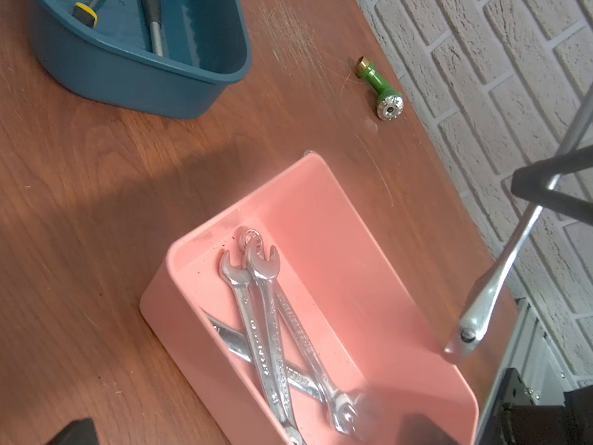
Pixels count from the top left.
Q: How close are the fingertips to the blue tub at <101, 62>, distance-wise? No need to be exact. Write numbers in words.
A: two hundred twenty-one millimetres
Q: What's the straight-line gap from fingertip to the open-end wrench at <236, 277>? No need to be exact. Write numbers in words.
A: one hundred sixty-seven millimetres
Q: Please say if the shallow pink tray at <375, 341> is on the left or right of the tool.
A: right
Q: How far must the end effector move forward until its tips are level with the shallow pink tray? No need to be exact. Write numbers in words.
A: one hundred fifty-five millimetres
